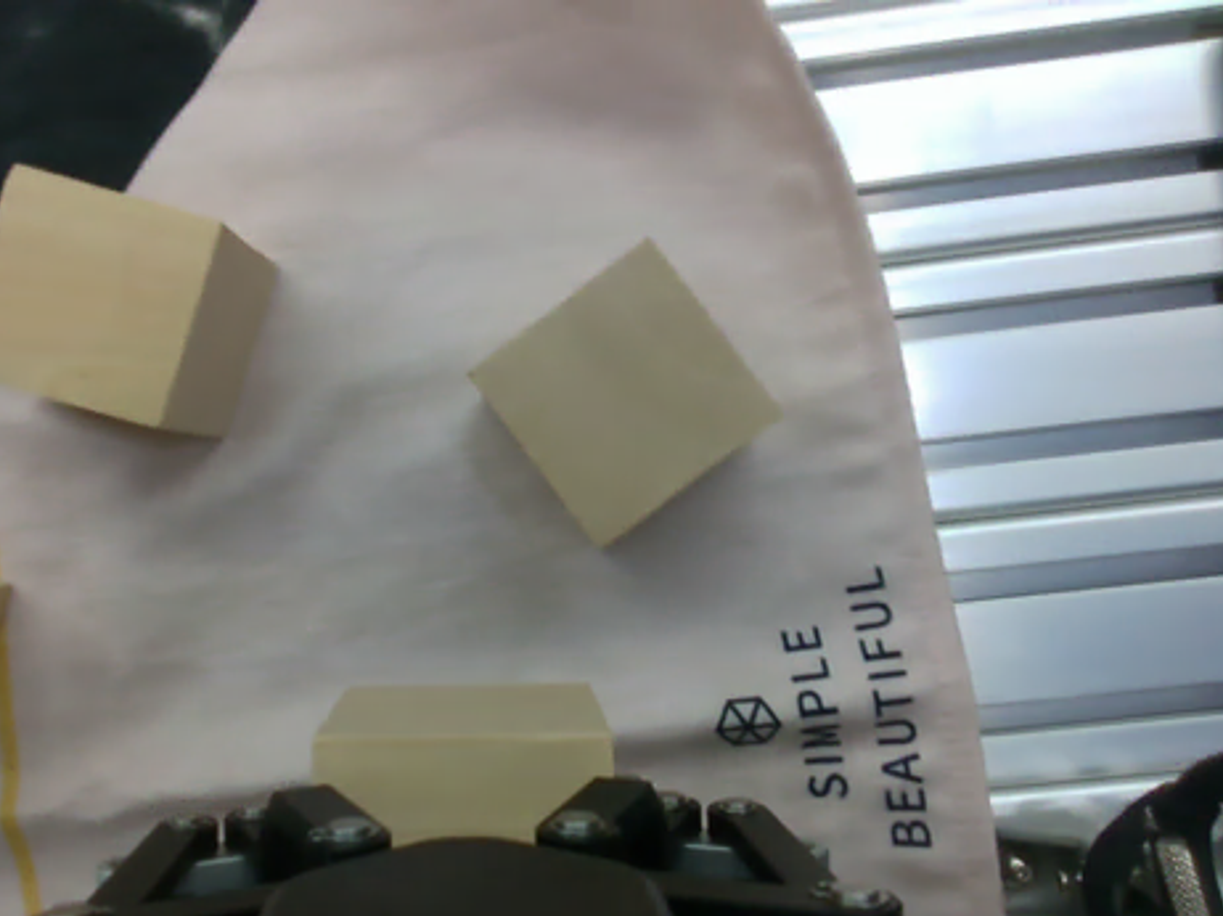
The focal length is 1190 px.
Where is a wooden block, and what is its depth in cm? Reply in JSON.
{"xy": [620, 387], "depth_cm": 30.9}
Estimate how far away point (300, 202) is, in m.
0.378
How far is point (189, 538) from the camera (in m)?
0.374
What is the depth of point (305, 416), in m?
0.374
